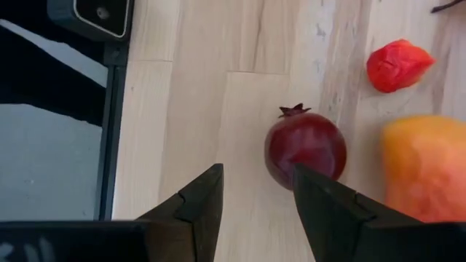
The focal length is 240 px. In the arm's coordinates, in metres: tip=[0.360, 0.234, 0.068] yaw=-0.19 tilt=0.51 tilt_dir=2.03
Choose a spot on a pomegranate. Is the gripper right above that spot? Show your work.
Pomegranate: at (304, 140)
Where the gripper would land: (267, 167)
Offset right in the picture ≈ 0.019 m
Offset up in the picture ≈ 0.016 m
Picture right, in the arm's axes = (cos(yaw), sin(yaw)) = (cos(-0.19), sin(-0.19)) = (0.982, -0.189)
Picture up, in the arm's axes = (-sin(yaw), cos(yaw)) = (0.189, 0.982)
Move = offset right * picture right + offset up * picture up = 0.019 * (0.982, -0.189) + 0.016 * (0.189, 0.982) = (0.022, 0.012) m
Target = tip + move = (0.360, 0.234) + (0.022, 0.012) = (0.382, 0.246) m
Distance to move = sqrt(0.022^2 + 0.012^2) = 0.025 m
Lined up (within 0.02 m)? 0.025 >= 0.02, so no
